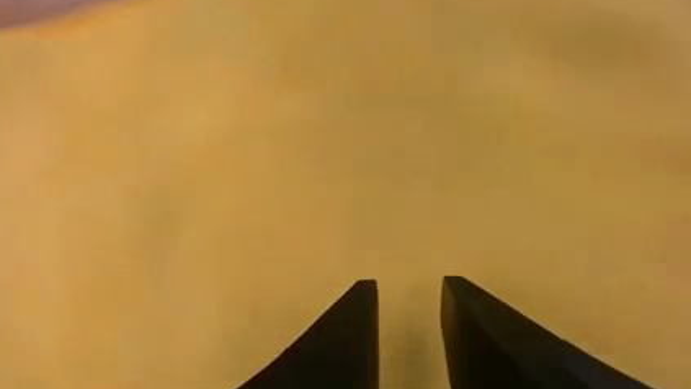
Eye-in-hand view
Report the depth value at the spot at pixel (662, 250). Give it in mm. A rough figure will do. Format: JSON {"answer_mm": 114}
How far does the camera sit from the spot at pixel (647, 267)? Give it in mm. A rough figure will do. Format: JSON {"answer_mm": 113}
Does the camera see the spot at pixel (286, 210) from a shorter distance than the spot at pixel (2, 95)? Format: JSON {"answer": true}
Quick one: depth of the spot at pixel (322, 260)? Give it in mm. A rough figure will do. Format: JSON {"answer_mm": 136}
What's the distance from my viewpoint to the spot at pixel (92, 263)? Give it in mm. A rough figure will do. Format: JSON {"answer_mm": 159}
